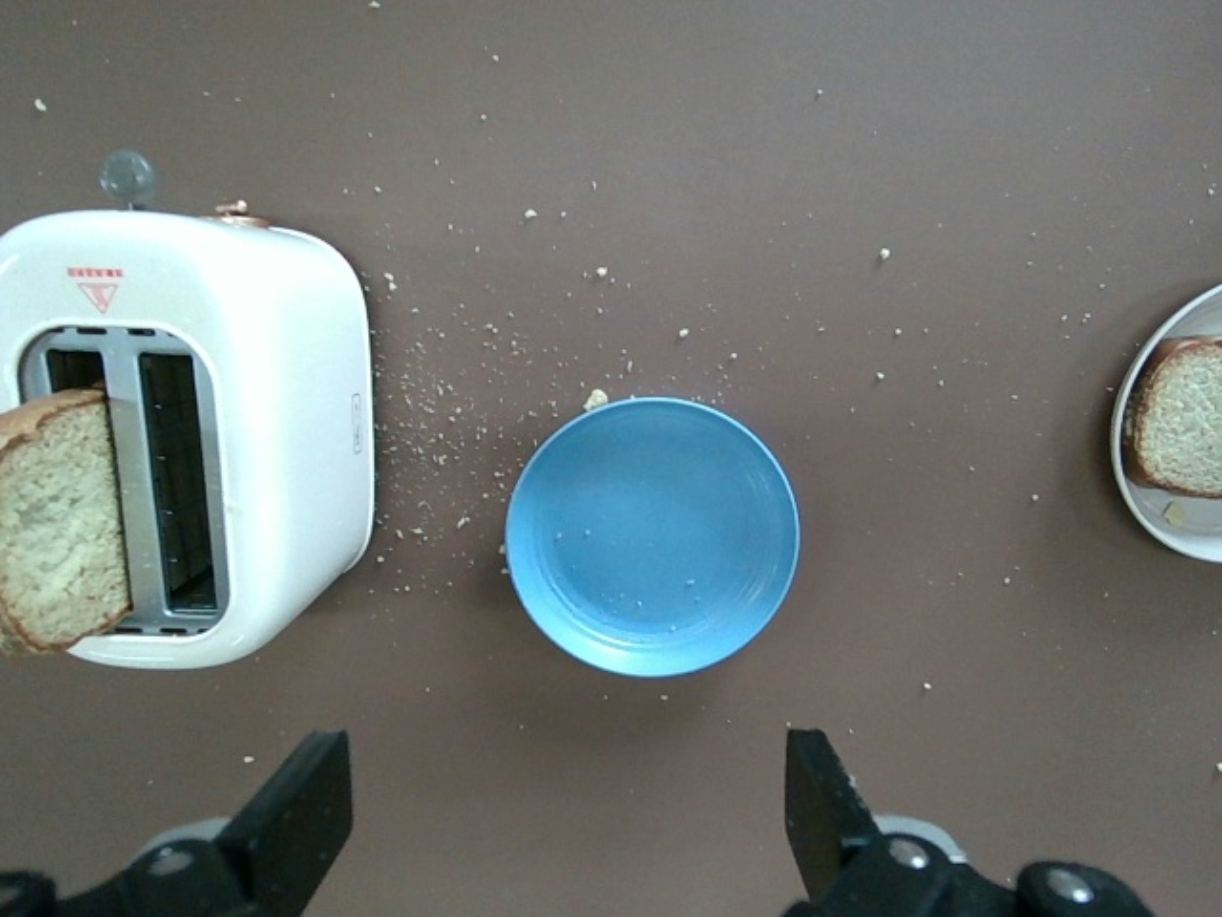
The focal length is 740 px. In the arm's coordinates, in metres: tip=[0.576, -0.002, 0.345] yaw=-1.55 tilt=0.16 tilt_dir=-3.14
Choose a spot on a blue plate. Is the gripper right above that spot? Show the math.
Blue plate: at (655, 535)
Where the gripper would land: (602, 434)
Error right in the picture: about 0.034 m
Error up in the picture: about -0.075 m
Picture right, in the arm's axes = (cos(yaw), sin(yaw)) = (cos(-1.55), sin(-1.55)) = (0.021, -1.000)
Picture up, in the arm's axes = (-sin(yaw), cos(yaw)) = (1.000, 0.021)
Move = error right * picture right + error up * picture up = 0.034 * (0.021, -1.000) + (-0.075) * (1.000, 0.021) = (-0.074, -0.036) m
Target = tip + move = (0.576, -0.002) + (-0.074, -0.036) = (0.502, -0.038) m
Length of the move = sqrt((-0.074)^2 + (-0.036)^2) = 0.082 m
Lined up (within 0.02 m)? 0.082 >= 0.02, so no
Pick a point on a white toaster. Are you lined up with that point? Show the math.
White toaster: at (268, 381)
Where the gripper would land: (602, 434)
Error right in the picture: about -0.154 m
Error up in the picture: about 0.056 m
Picture right, in the arm's axes = (cos(yaw), sin(yaw)) = (cos(-1.55), sin(-1.55)) = (0.021, -1.000)
Picture up, in the arm's axes = (-sin(yaw), cos(yaw)) = (1.000, 0.021)
Move = error right * picture right + error up * picture up = -0.154 * (0.021, -1.000) + 0.056 * (1.000, 0.021) = (0.053, 0.155) m
Target = tip + move = (0.576, -0.002) + (0.053, 0.155) = (0.629, 0.153) m
Length of the move = sqrt(0.053^2 + 0.155^2) = 0.164 m
Lined up (within 0.02 m)? 0.164 >= 0.02, so no
